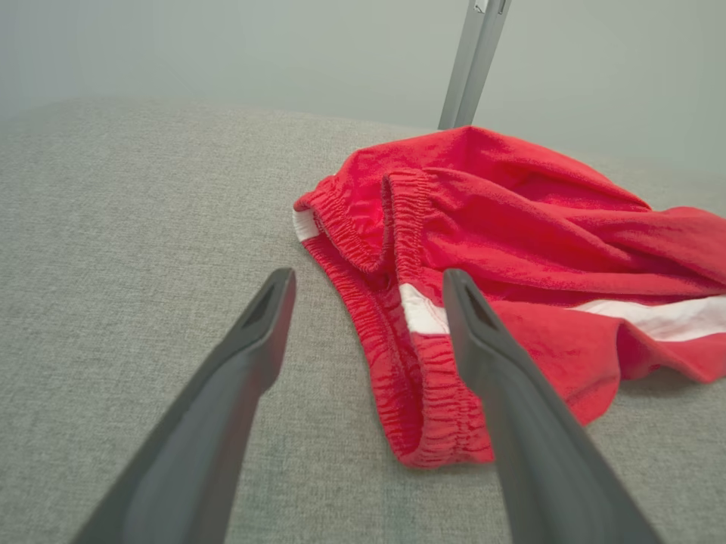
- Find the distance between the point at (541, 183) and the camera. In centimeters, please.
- 24.4 cm
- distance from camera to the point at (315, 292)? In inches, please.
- 7.8 in
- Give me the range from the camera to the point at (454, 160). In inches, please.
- 9.5 in
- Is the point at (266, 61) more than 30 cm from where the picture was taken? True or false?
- True
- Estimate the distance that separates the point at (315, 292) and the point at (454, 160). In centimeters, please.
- 12.6 cm
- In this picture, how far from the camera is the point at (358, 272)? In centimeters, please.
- 20.0 cm
